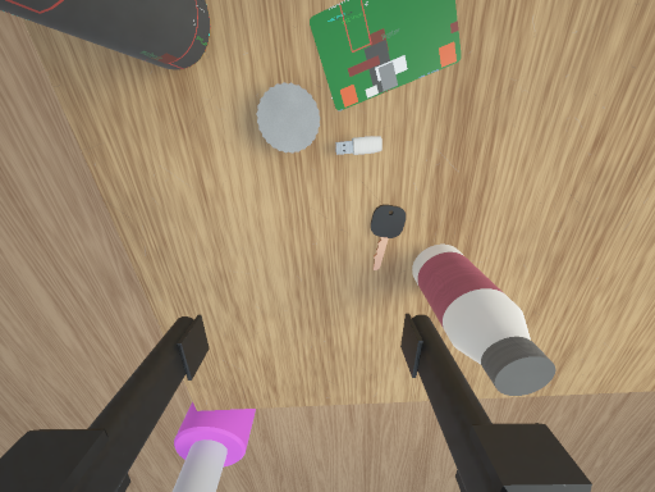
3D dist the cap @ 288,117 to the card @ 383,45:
7.5 cm
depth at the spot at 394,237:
21.9 cm
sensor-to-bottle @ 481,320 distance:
14.7 cm
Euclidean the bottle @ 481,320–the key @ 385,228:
9.6 cm
